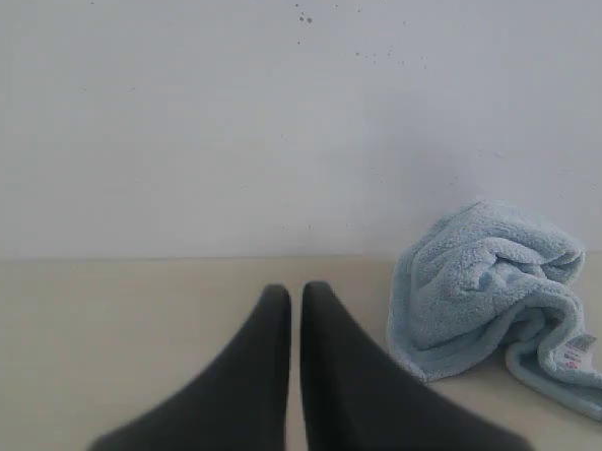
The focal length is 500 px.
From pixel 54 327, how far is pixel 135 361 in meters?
0.117

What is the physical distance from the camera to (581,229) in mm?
731

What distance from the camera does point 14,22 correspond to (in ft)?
1.906

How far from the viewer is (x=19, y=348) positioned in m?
0.497

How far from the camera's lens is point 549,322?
478 mm

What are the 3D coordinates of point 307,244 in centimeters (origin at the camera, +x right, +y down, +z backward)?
(0.9, 2.7, -71.8)

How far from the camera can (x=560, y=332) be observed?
462 mm

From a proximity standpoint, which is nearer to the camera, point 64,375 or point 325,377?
point 325,377

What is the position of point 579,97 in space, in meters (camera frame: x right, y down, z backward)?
(0.359, -0.166, -0.652)

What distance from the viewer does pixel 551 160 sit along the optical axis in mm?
685

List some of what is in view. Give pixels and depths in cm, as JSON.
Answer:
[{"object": "towel", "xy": [485, 286], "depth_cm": 47.9}]

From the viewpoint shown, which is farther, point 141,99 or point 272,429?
point 141,99

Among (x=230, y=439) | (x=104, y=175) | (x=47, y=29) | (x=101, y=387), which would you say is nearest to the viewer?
(x=230, y=439)

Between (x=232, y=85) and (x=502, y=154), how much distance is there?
0.370m

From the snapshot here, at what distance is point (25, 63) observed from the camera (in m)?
0.599

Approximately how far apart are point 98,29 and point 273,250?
359mm

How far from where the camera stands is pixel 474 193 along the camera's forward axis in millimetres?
699

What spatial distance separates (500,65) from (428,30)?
10.4 centimetres
